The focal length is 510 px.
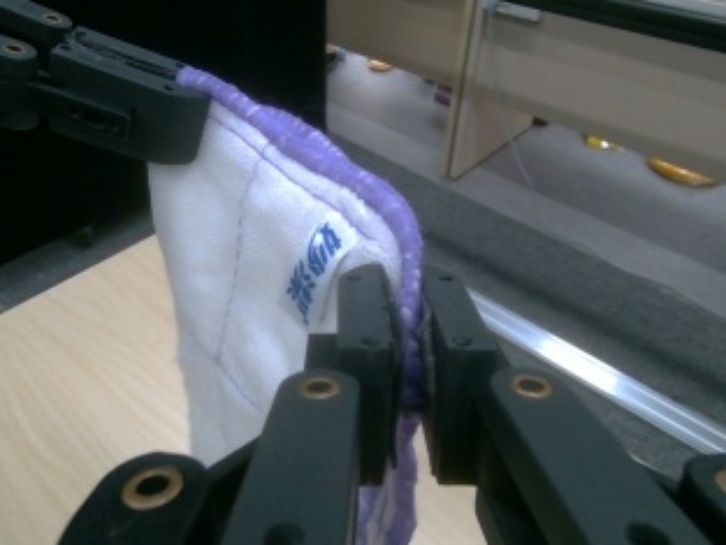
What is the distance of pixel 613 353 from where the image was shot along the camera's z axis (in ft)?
4.23

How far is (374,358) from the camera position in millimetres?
74

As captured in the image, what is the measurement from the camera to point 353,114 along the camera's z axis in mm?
2167

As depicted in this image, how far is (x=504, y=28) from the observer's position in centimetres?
142.4

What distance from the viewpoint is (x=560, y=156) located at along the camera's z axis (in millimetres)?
1949

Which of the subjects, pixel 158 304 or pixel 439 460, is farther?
pixel 158 304

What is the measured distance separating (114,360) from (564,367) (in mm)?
1064

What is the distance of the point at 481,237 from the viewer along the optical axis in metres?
1.59

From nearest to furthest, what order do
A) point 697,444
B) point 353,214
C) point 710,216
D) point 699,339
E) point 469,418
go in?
point 469,418 < point 353,214 < point 697,444 < point 699,339 < point 710,216

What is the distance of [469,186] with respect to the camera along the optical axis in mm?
1789

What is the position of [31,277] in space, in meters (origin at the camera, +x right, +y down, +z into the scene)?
(-0.894, 0.013, 1.322)

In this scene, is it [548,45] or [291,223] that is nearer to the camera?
[291,223]

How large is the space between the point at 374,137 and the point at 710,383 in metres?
1.39

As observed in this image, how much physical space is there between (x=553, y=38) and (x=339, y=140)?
35.60 inches

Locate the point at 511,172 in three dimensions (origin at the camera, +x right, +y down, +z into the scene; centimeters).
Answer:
(54.0, -36.4, 185.7)

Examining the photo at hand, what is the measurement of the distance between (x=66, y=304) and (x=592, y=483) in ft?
1.94

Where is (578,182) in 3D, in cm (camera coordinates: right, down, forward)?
(77.1, -32.4, 182.6)

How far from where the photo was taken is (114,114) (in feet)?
0.43

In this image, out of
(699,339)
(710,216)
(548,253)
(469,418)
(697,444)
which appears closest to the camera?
(469,418)

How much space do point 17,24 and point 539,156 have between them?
6.556ft

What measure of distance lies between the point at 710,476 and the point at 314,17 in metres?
1.55

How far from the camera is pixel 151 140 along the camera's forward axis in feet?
0.45

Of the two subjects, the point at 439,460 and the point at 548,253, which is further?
the point at 548,253
